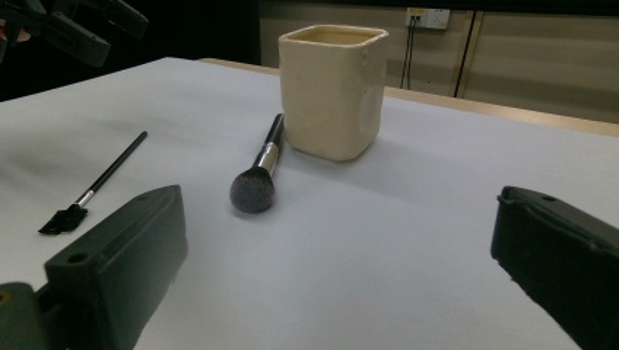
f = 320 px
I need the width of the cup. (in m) Approx. 0.093 m.
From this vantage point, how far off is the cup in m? Approx. 0.247 m.
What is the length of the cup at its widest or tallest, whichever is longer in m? Approx. 0.134 m.
